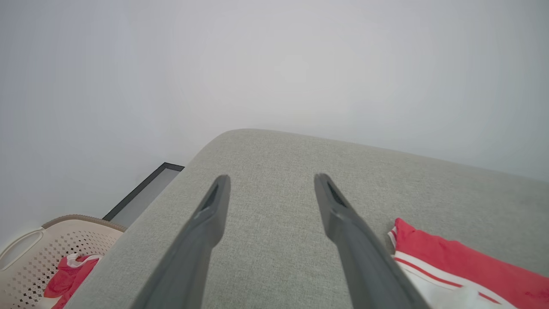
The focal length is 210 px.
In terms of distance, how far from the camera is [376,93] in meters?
0.49

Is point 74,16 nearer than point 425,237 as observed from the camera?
No

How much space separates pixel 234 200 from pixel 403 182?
0.26 m

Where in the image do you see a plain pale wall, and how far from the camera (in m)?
(275, 65), 0.524 m

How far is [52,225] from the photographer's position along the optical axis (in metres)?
0.45

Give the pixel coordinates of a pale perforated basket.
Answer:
(26,258)

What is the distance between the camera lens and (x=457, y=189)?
0.964 ft

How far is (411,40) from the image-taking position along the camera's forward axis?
415 mm

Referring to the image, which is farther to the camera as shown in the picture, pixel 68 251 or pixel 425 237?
pixel 68 251

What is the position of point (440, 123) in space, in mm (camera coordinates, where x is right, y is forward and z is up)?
(414, 489, 56)

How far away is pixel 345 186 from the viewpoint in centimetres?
30.3

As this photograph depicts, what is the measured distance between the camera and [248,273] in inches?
8.10

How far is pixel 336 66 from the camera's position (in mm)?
484

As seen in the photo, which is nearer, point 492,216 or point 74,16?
point 492,216

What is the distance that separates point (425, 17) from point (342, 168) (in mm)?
346

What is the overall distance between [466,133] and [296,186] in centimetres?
48.5

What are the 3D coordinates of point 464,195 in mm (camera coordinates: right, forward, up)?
(281, 286, -70)

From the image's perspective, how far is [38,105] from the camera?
0.46 metres

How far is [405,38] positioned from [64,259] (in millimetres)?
918
